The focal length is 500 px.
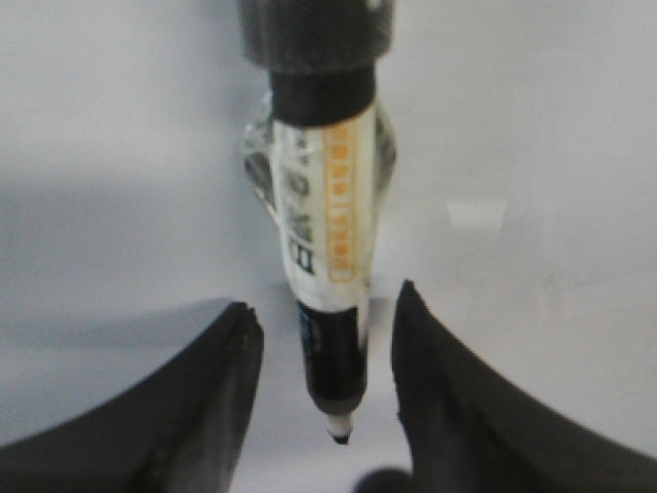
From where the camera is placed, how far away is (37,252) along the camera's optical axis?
0.121 meters

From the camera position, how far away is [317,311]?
0.110 m

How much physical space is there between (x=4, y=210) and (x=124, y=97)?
41 mm

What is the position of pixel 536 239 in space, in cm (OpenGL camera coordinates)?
(5.4, -0.4, -13.1)

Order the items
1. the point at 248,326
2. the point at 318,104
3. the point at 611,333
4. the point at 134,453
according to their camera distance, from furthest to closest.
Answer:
the point at 611,333, the point at 248,326, the point at 318,104, the point at 134,453

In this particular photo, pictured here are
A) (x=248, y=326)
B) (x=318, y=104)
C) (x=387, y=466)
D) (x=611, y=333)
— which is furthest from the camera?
(x=387, y=466)

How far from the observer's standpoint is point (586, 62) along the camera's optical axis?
10.3 cm

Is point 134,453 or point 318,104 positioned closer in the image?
point 134,453

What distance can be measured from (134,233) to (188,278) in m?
0.019

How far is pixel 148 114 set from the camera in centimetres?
10.2

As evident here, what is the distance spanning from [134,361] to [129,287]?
3.1 cm

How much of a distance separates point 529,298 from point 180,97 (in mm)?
108

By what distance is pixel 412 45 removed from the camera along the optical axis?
0.099 meters

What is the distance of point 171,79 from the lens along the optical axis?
9.9 centimetres

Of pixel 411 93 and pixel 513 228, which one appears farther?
pixel 513 228

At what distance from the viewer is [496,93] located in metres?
0.105

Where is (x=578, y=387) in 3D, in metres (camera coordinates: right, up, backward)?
(0.086, -0.057, -0.175)

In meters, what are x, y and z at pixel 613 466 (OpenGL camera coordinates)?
(0.037, -0.031, -0.065)

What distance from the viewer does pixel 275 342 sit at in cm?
15.0

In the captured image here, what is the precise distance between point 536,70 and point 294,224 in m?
0.058

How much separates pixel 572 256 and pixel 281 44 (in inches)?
3.85

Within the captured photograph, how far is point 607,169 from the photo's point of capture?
11.9 cm

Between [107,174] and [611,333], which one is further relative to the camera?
[611,333]
